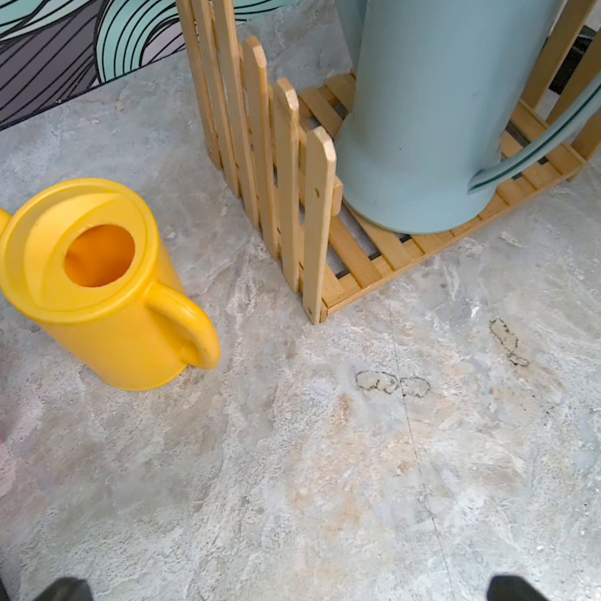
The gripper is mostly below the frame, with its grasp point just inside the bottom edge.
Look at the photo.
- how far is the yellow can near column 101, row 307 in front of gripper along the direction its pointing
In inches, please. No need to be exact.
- around 6 in
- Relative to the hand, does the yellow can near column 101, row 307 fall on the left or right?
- left
